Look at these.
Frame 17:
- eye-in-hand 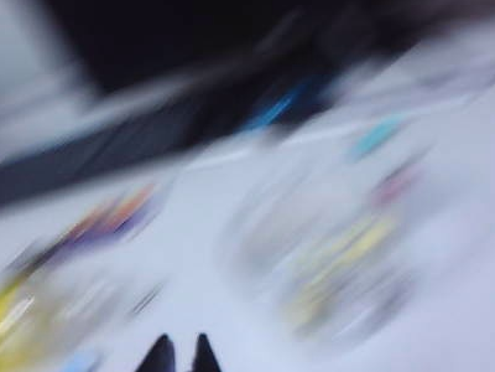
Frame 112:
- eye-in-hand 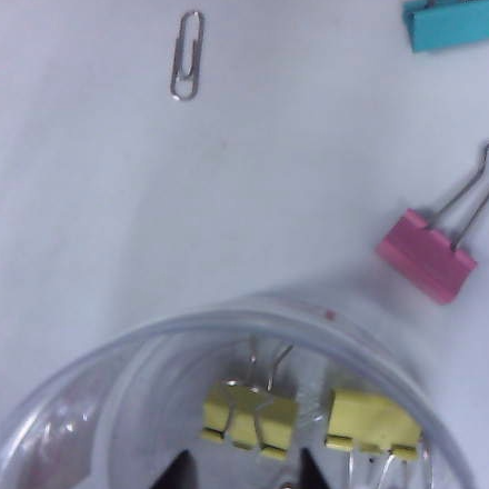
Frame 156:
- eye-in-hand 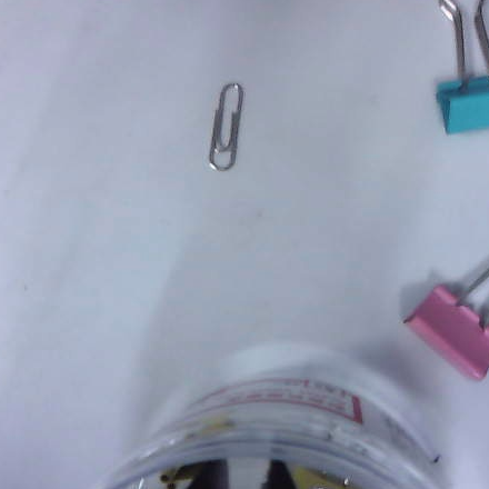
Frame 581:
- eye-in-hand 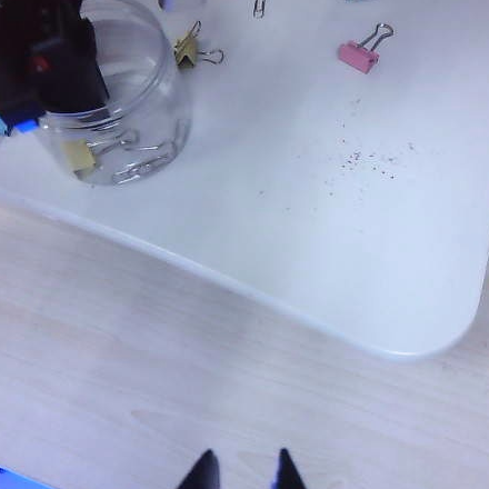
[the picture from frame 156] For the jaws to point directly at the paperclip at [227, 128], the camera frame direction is up.
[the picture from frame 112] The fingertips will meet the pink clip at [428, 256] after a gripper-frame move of four centimetres right, one centimetre up and six centimetres forward.
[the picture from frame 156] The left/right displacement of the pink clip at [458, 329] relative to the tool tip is five centimetres right.
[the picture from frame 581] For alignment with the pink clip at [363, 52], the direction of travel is right.
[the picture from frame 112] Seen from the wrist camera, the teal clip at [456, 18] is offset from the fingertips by five centimetres right.
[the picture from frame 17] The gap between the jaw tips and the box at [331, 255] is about thirty centimetres.
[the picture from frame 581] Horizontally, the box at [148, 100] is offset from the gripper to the left.
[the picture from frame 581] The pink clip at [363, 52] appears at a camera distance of thirty-seven centimetres.
